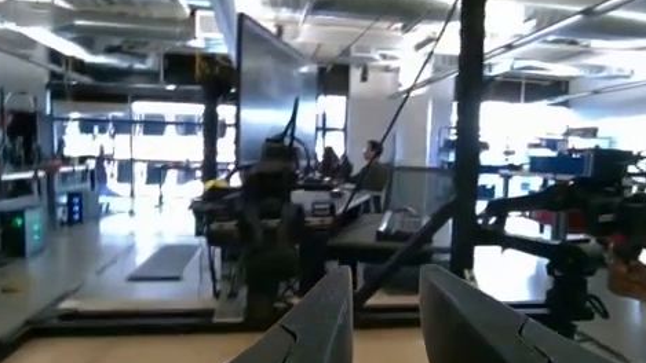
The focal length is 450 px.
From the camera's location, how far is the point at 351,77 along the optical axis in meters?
5.02

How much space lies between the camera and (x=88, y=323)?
72.7 centimetres

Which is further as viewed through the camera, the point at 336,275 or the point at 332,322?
the point at 336,275

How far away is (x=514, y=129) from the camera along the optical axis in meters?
4.75

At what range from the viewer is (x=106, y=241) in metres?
4.83

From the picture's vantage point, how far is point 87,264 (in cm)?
407.8

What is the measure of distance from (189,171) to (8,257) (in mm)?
1857

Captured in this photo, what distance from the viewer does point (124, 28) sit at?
4.61 metres

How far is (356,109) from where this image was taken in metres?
5.02

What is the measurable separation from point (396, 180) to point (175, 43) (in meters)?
3.34

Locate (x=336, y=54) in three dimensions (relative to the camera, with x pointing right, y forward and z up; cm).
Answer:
(15.9, 496.5, 139.6)

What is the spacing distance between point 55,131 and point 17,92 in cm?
50.1

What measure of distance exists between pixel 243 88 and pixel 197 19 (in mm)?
3698

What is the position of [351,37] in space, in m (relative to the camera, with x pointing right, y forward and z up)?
(0.321, 4.893, 1.556)

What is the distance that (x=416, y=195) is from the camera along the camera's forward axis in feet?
8.42

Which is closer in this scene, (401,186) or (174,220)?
(401,186)

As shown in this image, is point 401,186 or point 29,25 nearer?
point 401,186

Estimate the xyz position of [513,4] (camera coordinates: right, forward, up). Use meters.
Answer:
(1.706, 3.976, 1.584)

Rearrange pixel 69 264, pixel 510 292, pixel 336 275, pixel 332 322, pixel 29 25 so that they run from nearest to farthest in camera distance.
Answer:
1. pixel 332 322
2. pixel 336 275
3. pixel 510 292
4. pixel 69 264
5. pixel 29 25

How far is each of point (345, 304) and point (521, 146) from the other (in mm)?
5139

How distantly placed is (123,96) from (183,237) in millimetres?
1729

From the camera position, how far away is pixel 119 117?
501.8 centimetres

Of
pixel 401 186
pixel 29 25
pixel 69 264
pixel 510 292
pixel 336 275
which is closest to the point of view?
pixel 336 275
